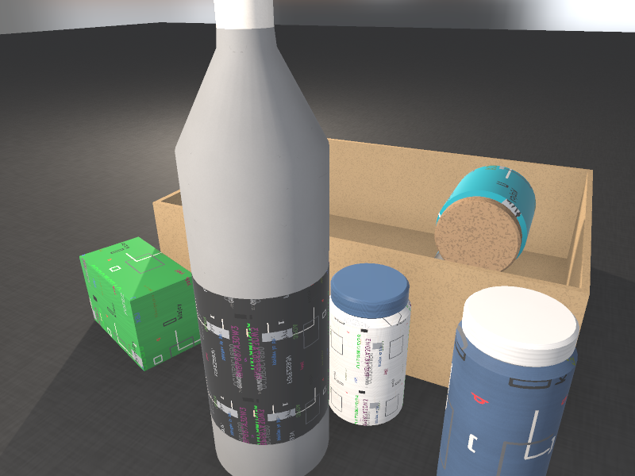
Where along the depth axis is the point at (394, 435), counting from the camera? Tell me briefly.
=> About 394 mm from the camera.
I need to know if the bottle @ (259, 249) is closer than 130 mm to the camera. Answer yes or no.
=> no
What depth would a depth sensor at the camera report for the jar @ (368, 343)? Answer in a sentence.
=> The camera is 360 mm from the jar @ (368, 343).
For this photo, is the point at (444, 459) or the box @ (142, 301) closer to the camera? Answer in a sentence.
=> The nearer one is the point at (444, 459).
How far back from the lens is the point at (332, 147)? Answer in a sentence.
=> That's 729 mm.
